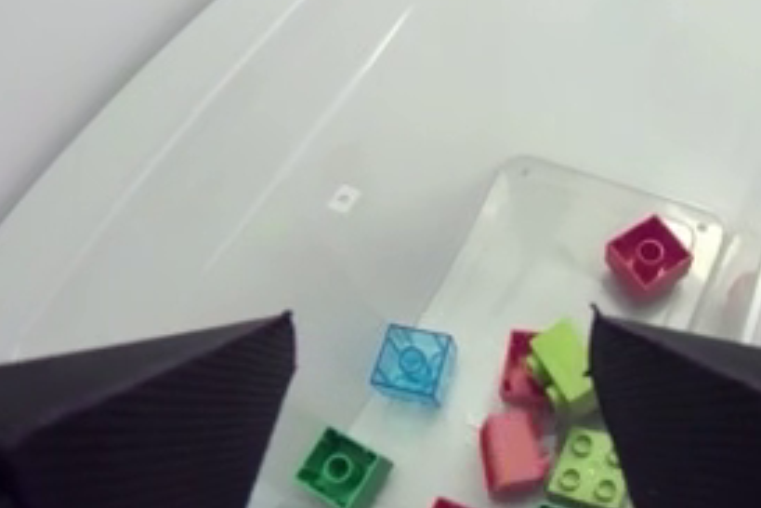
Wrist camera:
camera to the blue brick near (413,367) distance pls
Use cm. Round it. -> About 29 cm from the camera.
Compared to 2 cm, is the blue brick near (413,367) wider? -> yes
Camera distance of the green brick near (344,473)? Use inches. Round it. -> 10 in from the camera.
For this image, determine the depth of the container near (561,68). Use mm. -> It's about 317 mm away.
